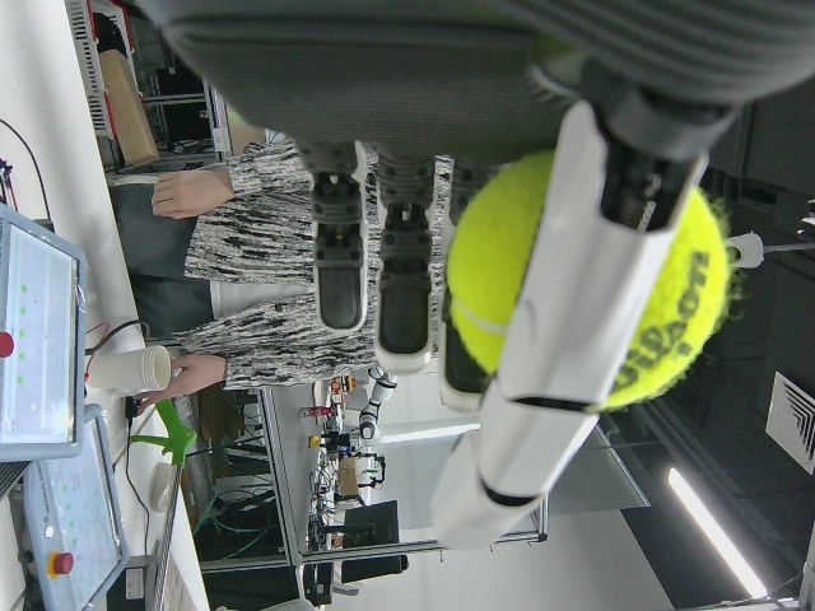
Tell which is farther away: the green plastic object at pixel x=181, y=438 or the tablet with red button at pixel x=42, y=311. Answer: The green plastic object is further away.
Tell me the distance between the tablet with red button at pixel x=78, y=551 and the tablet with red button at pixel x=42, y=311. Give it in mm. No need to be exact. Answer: About 394 millimeters, straight-line.
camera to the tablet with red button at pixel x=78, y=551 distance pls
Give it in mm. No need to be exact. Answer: Looks like 897 millimeters.
